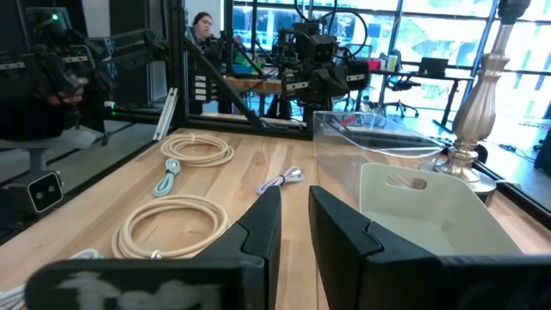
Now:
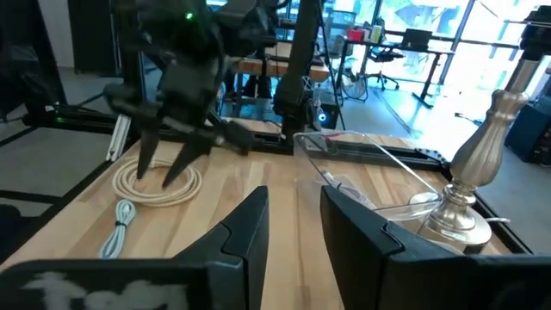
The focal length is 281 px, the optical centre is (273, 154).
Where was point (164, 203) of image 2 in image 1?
[204, 164]
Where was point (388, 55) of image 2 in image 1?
[406, 84]
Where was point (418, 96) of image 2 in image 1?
[439, 122]
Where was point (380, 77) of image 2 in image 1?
[399, 105]
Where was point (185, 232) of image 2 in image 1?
[222, 181]
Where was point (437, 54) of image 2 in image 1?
[456, 81]
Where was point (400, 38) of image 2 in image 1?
[417, 67]
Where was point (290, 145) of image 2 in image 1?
[310, 129]
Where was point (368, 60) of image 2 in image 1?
[386, 90]
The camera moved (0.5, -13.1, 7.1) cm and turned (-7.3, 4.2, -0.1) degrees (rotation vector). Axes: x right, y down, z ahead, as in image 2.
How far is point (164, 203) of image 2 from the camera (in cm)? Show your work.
Same point in image 1: (204, 164)
Lens distortion: small
Corrected for the turn = (204, 164) rotated by (7.3, -4.2, 0.1) degrees = (181, 128)
Disparity in y = 128 - 203 = -75 px
Pixels from centre = 128 - 154 = -26 px
Depth = (focal length * move down - pixels from centre * move ahead) / disparity = (281 * (-13.1) - (-26) * 7.1) / (-75) = (-3681.1 - (-184.6)) / (-75) = -3496.5 / (-75) = 46.6 cm
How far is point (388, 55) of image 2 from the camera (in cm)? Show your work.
Same point in image 1: (406, 84)
Lens distortion: small
Corrected for the turn = (406, 84) rotated by (7.3, -4.2, 0.1) degrees = (386, 48)
Disparity in y = 48 - 55 = -7 px, too small to triangulate
Depth: about 408.2 cm
